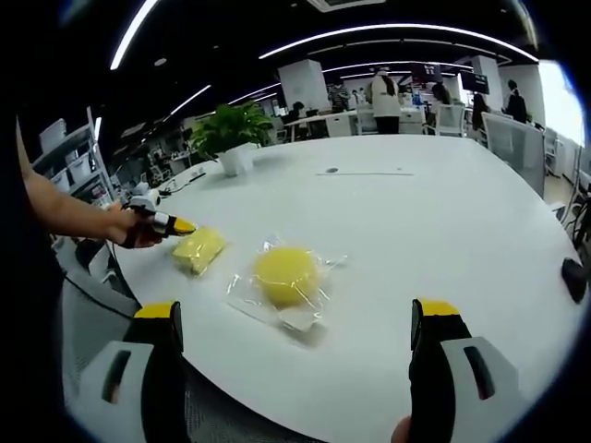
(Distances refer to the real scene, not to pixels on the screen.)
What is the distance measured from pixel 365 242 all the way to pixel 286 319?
17.3cm

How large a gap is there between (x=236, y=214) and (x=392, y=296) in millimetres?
416

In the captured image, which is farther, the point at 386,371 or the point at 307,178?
the point at 307,178

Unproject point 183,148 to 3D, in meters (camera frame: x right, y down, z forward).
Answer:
(-3.579, -2.202, 5.106)

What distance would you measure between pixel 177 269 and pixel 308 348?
314 mm

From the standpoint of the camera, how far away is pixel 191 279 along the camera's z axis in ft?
1.022

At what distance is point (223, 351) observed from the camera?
18.3 centimetres

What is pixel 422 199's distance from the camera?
13.69 inches

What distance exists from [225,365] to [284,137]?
4.162 meters

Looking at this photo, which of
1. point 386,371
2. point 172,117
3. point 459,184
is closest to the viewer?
point 386,371

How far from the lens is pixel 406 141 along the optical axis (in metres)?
0.756

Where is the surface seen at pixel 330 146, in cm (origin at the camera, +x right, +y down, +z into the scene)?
(16.6, -35.9, 91.9)

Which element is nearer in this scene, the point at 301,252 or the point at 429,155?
the point at 301,252

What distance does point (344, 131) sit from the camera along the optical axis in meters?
2.827

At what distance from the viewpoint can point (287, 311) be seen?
0.684ft

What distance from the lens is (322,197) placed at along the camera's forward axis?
458 mm

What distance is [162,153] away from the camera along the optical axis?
469.7 cm

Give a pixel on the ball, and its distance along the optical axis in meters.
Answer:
[287, 274], 0.224 meters
